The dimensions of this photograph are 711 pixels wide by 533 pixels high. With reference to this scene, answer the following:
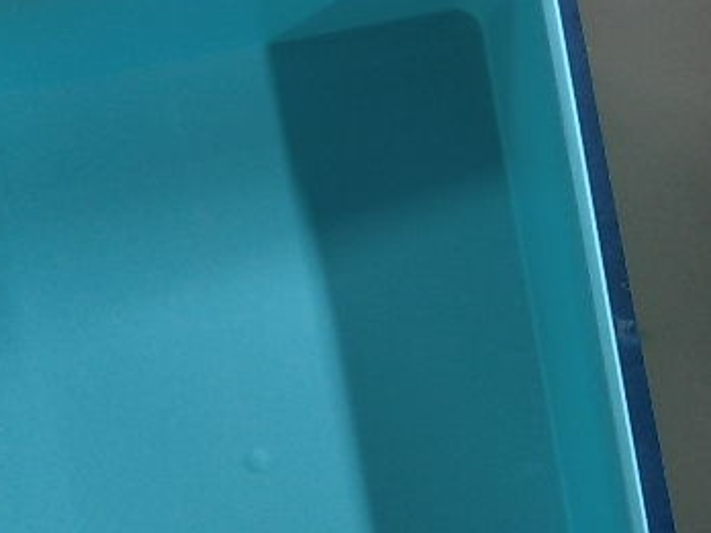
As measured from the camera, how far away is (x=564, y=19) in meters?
0.339

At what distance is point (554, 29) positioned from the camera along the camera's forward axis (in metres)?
0.240

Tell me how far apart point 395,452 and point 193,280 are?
9.6 centimetres

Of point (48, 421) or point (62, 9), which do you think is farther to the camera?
point (48, 421)

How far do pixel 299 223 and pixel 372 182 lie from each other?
0.100 feet

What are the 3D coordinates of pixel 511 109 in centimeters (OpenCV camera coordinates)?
(5.3, -5.3, 32.0)

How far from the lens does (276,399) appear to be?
34.8cm

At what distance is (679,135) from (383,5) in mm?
115

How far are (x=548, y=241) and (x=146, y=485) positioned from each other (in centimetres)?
17.2

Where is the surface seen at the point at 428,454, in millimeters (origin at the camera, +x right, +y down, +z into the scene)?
(26, 69, 345)

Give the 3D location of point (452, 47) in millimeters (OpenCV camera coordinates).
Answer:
(35, -78, 339)

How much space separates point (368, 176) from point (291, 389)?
0.082 metres

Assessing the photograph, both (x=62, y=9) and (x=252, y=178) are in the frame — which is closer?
(x=62, y=9)

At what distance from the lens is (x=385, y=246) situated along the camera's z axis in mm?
343

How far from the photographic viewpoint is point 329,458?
347mm

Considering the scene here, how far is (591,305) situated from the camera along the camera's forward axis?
245mm

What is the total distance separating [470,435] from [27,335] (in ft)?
0.545

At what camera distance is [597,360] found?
0.828 ft

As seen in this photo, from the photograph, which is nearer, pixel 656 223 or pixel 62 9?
pixel 62 9

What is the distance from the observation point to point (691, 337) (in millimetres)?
339

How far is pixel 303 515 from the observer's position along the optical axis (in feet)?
1.144
